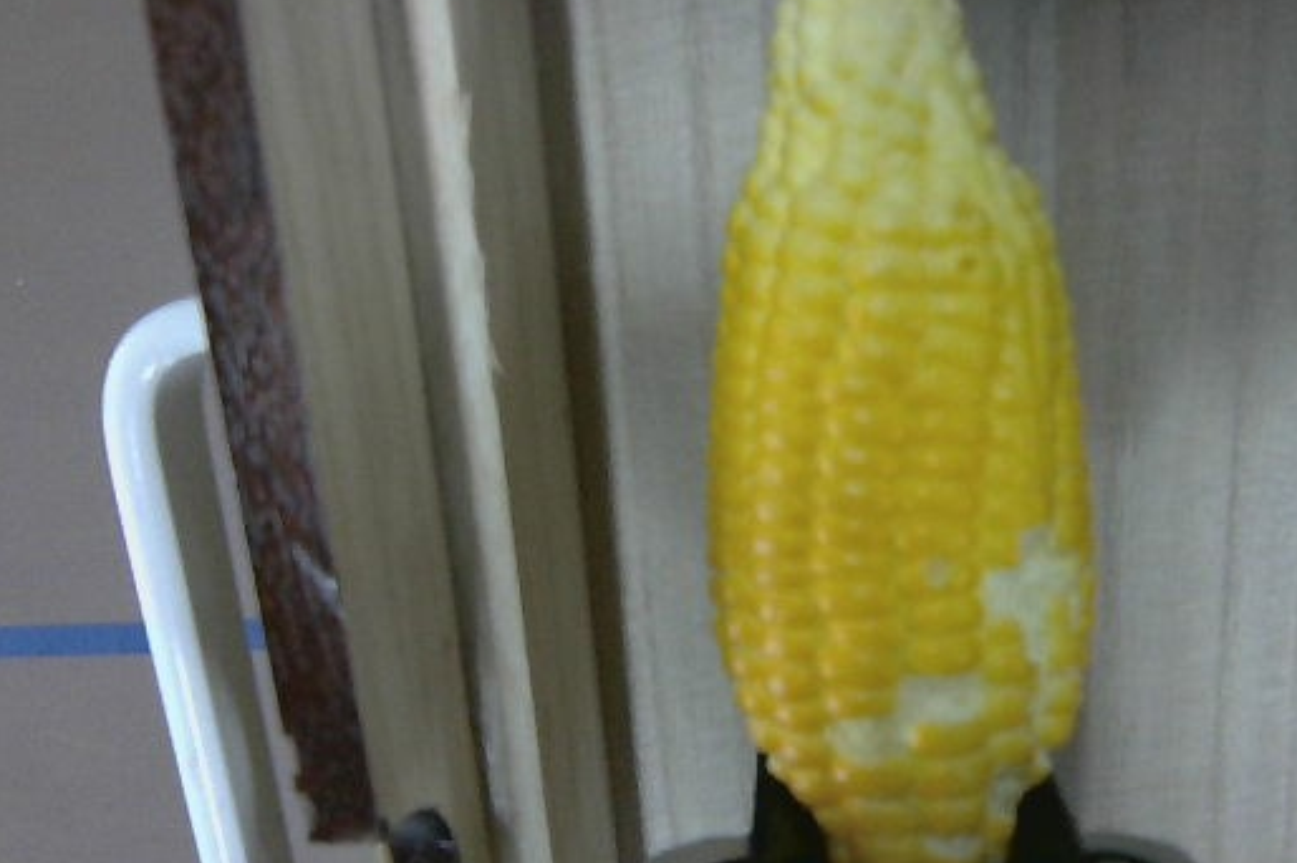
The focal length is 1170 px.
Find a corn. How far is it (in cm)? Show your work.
Position in the image: (902, 478)
Edge pixels: (713, 434), (1079, 418)
Size in the image = √((1079 − 713)² + (434 − 418)²) = 366 px
Actual size ≈ 4.1 cm
Distance = focal length × actual size / size in the image = 1170 × 4.1 / 366 = 13.1 cm
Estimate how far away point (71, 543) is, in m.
0.32
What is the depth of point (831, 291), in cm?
12.4
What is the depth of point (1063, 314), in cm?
13.3
